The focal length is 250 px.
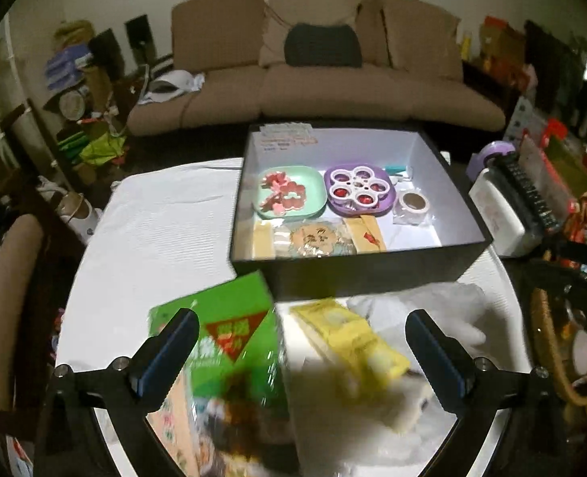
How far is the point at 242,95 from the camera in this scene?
0.827 meters

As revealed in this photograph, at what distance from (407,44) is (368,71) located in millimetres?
367

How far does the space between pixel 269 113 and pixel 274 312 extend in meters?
0.810

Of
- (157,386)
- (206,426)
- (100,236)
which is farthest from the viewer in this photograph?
(100,236)

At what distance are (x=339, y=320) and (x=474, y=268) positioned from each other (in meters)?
0.256

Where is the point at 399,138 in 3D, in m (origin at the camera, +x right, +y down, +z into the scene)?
(0.206, -0.196, 0.429)

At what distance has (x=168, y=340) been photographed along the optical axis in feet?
0.256

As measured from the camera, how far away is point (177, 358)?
80 mm

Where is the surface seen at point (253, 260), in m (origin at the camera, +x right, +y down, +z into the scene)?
(-0.040, 0.022, 0.247)

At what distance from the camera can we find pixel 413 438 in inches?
6.90

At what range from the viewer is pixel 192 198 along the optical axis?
467 mm

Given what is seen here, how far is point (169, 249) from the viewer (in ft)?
1.306

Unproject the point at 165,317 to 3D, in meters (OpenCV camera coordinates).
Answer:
(-0.180, 0.109, 0.304)

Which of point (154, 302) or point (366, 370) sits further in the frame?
point (154, 302)

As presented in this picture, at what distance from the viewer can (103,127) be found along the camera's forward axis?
0.902 metres

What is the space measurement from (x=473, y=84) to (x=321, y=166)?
1.401 metres

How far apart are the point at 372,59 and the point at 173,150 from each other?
44.35 inches

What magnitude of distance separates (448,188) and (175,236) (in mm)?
475

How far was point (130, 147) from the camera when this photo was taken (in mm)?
1000

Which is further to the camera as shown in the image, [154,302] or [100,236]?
[100,236]

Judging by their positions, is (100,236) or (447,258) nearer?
(447,258)

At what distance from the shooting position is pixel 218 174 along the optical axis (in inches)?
19.79

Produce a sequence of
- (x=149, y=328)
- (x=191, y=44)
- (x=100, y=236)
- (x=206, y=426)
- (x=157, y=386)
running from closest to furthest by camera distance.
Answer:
(x=157, y=386) < (x=206, y=426) < (x=149, y=328) < (x=100, y=236) < (x=191, y=44)
